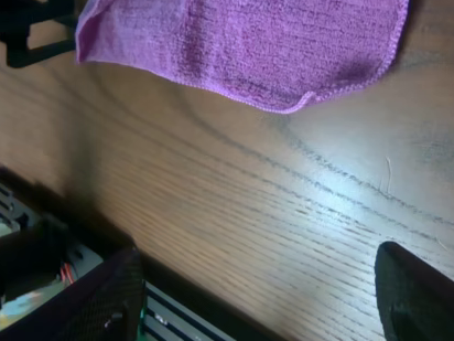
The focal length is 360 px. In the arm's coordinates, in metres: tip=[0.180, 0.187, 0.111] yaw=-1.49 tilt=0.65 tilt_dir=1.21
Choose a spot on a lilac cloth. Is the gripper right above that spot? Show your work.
Lilac cloth: pixel (262, 22)
Where the gripper would land: (380, 174)
Gap right in the image ≈ -0.074 m
Gap up in the image ≈ 0.085 m
Image right, in the arm's axes = (cos(yaw), sin(yaw)) = (cos(-1.49), sin(-1.49)) = (0.081, -0.997)
Image up, in the arm's axes = (-sin(yaw), cos(yaw)) = (0.997, 0.081)
Move = gap right × image right + gap up × image up = -0.074 × (0.081, -0.997) + 0.085 × (0.997, 0.081) = (0.079, 0.081) m
Goal = tip + move = (0.180, 0.187) + (0.079, 0.081) = (0.259, 0.268) m
Length of the move = √(0.079² + 0.081²) = 0.113 m
Lined up (within 0.02 m)? 0.113 ≥ 0.02, so no
